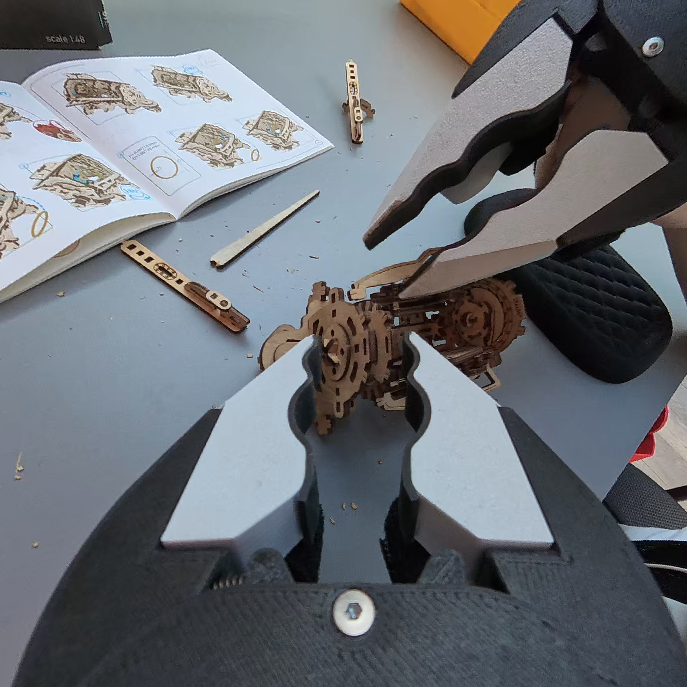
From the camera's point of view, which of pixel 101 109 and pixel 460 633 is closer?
pixel 460 633

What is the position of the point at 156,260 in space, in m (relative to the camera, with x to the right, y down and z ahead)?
(-0.103, -0.046, 0.207)

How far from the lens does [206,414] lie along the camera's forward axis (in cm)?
9.4

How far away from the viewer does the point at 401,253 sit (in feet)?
0.860

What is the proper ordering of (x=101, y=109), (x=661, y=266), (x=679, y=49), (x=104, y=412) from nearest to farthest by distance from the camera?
(x=679, y=49)
(x=104, y=412)
(x=101, y=109)
(x=661, y=266)

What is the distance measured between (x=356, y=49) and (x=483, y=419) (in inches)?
18.35

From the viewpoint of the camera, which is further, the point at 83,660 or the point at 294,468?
the point at 294,468

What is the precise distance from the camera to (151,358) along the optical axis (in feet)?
0.592

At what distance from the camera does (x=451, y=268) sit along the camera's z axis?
0.477 ft

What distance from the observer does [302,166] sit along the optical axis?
285 millimetres

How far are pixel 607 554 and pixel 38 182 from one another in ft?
0.911

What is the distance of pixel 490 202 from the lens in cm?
29.6

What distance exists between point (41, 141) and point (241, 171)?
107 millimetres

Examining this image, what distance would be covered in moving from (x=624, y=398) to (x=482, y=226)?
0.657 ft

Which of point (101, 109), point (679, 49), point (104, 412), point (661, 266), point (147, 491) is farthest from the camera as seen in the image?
point (661, 266)

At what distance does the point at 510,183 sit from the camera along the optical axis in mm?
349

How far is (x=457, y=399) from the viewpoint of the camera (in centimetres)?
9.4

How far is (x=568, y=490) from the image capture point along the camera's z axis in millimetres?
67

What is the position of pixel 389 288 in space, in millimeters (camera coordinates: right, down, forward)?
(23, -26, 170)

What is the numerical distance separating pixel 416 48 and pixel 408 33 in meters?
0.035

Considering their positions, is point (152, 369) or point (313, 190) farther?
point (313, 190)

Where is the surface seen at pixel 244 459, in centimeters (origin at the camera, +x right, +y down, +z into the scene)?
(-2.2, 2.6, 7.9)

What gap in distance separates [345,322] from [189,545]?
0.316ft
